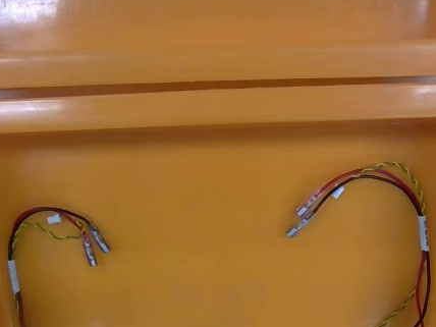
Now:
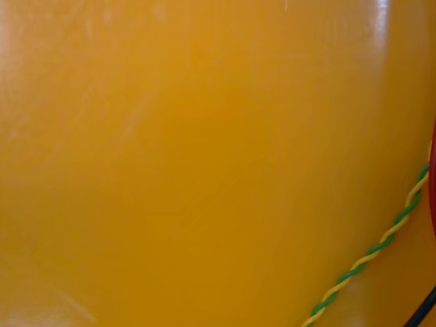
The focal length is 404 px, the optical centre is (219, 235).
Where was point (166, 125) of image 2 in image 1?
[337, 274]
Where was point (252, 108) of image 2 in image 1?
[363, 270]
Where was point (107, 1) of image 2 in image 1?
[326, 242]
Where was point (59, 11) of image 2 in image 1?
[312, 244]
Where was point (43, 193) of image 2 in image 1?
[298, 291]
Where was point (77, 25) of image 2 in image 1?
[316, 248]
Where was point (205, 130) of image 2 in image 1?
[348, 275]
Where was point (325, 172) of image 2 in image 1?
[383, 287]
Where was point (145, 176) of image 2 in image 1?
[329, 287]
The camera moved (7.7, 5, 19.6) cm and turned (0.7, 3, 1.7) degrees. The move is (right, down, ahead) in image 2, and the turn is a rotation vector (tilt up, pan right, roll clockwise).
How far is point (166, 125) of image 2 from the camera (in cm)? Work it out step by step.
Same point in image 1: (337, 274)
Lens distortion: small
With the camera's turn undone = (337, 274) rotated by (-0.7, -3, -1.7) degrees = (316, 275)
Disparity in x = 316 − 166 = 150 px
Pixels from centre = 316 − 219 = 97 px
Depth = (focal length × move right − pixels from centre × move ahead) ÷ disparity = (404 × 7.7 − 97 × 19.6) ÷ 150 = (3110.8 − 1901.2) ÷ 150 = 1209.6 ÷ 150 = 8.1 cm
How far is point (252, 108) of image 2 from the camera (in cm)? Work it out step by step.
Same point in image 1: (363, 270)
Lens distortion: small
With the camera's turn undone = (363, 270) rotated by (-0.7, -3, -1.7) degrees = (341, 270)
Disparity in y = 270 − 108 = 162 px
Pixels from centre = 270 − 235 = 35 px
Depth = (focal length × move down − pixels from centre × move ahead) ÷ disparity = (404 × 5 − 35 × 19.6) ÷ 162 = (2020 − 686) ÷ 162 = 1334 ÷ 162 = 8.2 cm
